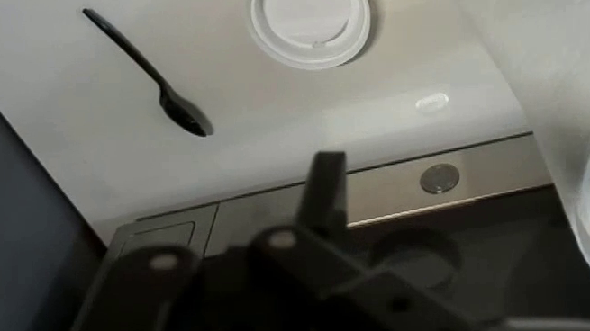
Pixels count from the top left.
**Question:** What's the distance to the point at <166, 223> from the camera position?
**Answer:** 62.3 centimetres.

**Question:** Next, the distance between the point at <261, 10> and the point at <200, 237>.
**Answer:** 20.8 centimetres.

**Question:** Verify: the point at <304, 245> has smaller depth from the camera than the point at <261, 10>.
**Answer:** Yes.

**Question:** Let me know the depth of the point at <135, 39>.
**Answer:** 53.1 centimetres.

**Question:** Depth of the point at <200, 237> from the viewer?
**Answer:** 59.2 centimetres.

